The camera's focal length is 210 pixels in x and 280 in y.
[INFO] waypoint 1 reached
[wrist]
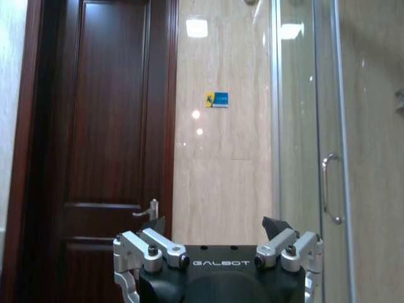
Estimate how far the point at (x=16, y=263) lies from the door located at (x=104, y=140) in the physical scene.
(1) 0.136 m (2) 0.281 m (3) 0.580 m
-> (3) 0.580 m
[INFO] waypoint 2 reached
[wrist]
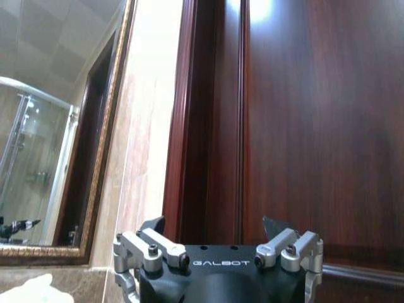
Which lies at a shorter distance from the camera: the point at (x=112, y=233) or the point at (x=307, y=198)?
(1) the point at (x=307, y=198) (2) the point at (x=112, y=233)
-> (1) the point at (x=307, y=198)
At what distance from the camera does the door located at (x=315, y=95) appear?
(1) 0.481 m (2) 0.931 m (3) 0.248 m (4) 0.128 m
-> (1) 0.481 m
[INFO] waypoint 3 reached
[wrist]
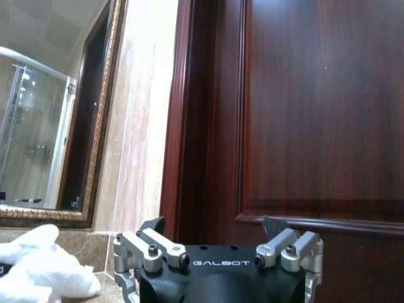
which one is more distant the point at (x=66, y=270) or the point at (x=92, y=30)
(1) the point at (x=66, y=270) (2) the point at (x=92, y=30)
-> (2) the point at (x=92, y=30)
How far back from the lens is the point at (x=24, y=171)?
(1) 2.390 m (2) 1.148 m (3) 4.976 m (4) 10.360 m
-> (2) 1.148 m
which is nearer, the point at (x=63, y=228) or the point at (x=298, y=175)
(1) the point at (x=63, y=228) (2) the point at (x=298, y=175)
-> (2) the point at (x=298, y=175)
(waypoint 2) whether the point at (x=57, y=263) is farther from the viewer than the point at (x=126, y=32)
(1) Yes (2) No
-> (2) No
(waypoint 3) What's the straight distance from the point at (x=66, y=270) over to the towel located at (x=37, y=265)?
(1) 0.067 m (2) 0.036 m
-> (1) 0.067 m
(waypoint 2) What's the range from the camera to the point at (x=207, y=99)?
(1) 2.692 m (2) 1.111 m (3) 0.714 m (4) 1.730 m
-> (3) 0.714 m
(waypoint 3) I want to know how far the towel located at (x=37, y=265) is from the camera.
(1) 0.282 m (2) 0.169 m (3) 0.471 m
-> (3) 0.471 m
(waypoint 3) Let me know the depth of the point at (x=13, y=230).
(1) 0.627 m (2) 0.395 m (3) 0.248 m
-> (1) 0.627 m
